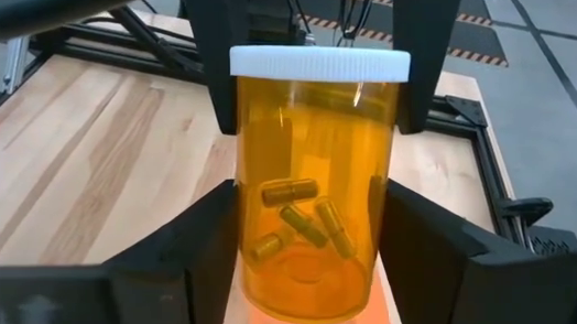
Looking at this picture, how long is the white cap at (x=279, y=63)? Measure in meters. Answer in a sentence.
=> The estimated length of the white cap at (x=279, y=63) is 0.043 meters.
